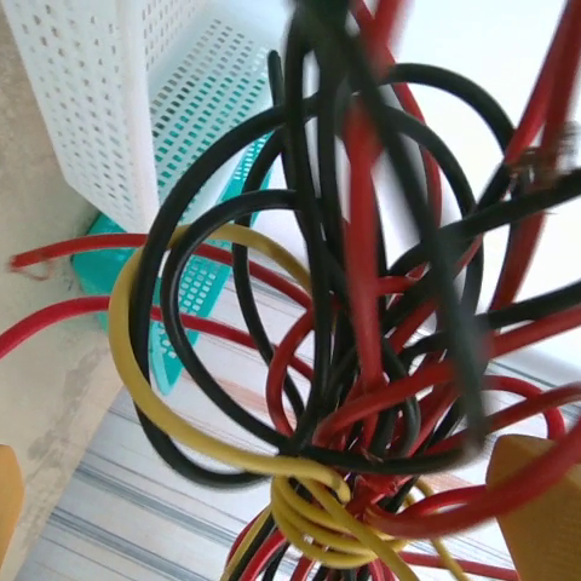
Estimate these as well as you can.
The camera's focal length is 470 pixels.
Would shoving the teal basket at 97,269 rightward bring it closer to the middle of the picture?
yes

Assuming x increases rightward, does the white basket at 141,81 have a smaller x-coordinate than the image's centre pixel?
yes

